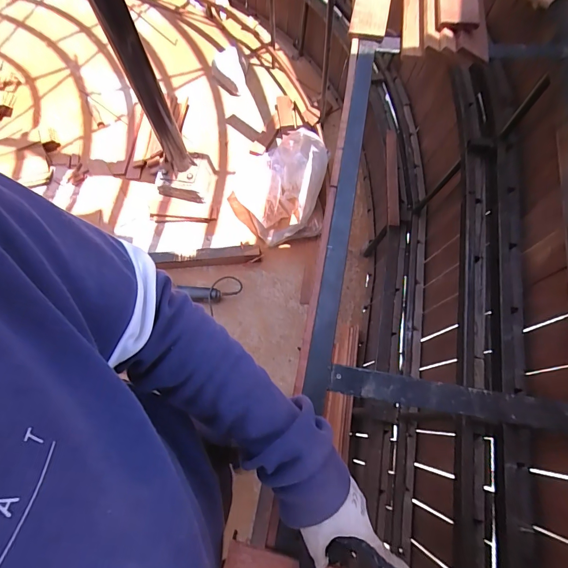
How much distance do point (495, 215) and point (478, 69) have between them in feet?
1.409

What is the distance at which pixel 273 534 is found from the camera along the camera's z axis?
0.382 meters

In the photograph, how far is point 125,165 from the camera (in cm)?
154.3

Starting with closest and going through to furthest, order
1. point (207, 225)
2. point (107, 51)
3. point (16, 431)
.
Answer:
point (16, 431), point (207, 225), point (107, 51)

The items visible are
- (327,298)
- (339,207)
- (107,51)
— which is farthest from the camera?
(107,51)

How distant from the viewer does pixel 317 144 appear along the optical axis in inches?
53.68

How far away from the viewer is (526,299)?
0.663 m

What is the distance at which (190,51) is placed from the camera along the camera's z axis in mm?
1781

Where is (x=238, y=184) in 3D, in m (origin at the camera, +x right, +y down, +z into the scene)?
(-0.197, -0.433, 1.531)

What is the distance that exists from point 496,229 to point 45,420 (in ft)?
2.794

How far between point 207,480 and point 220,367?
149mm

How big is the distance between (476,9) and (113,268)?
0.772 metres

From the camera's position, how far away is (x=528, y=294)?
0.661 meters

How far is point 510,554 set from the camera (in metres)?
0.546

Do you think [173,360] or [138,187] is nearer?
[173,360]

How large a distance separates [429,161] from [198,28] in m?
1.478

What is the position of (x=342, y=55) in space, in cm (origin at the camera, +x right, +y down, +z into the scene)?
(26.2, -101.8, 156.7)

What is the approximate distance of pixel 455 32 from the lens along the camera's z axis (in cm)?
63.6

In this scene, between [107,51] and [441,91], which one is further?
[107,51]

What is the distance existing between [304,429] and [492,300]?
0.572m

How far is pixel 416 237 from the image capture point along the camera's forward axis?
1.100 m

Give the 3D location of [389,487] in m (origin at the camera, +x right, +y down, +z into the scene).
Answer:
(0.258, 0.501, 0.865)
